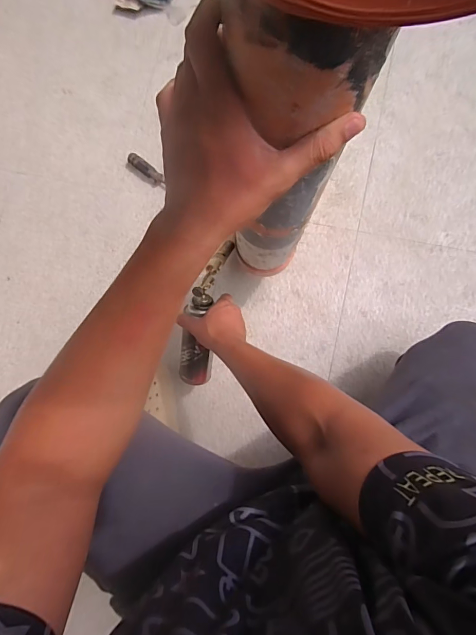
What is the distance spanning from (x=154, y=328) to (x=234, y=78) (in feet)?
0.602

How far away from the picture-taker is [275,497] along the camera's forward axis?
16.33 inches

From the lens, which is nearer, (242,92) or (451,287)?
(242,92)

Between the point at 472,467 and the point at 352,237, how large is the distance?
55.4 cm

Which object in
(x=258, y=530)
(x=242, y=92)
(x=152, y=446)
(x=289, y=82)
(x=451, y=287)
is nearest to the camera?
(x=289, y=82)

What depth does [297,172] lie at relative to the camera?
0.883ft

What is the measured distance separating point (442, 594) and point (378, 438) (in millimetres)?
134

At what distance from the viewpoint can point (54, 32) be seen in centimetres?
106.2

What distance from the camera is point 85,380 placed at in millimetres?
291

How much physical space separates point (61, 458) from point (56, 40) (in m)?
1.228

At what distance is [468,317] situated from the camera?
2.664 feet

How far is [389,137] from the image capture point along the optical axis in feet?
2.964

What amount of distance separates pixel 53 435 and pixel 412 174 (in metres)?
0.922

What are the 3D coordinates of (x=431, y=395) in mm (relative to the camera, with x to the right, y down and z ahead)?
(277, 113, 537)

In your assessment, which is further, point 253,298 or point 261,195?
point 253,298

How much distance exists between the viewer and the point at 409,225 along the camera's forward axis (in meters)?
0.871

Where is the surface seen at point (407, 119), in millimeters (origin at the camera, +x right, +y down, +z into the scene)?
(411, -480, 906)

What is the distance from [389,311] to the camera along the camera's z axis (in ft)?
2.752

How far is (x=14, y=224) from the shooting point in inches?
38.12

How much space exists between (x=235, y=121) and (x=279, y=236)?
0.811 feet

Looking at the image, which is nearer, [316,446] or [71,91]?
[316,446]

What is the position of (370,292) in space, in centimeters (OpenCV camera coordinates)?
(30.2, -5.7, 85.1)

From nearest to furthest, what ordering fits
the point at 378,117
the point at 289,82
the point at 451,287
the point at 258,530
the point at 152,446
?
the point at 289,82 → the point at 258,530 → the point at 152,446 → the point at 451,287 → the point at 378,117
